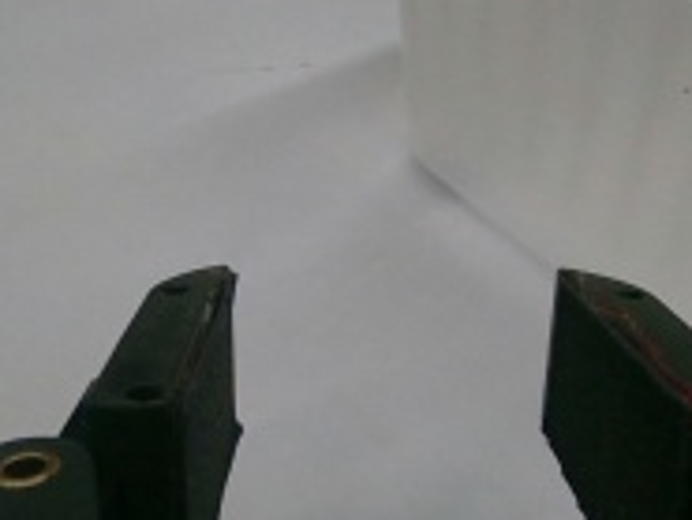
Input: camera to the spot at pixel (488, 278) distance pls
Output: About 8.5 in from the camera.
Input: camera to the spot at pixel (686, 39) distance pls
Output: About 5.8 in from the camera.
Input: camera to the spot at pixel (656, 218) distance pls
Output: About 6.9 in from the camera.
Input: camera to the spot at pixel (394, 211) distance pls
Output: About 9.3 in from the camera.
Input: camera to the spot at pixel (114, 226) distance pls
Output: About 9.1 in from the camera.
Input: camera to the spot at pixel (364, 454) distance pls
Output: About 7.0 in from the camera.
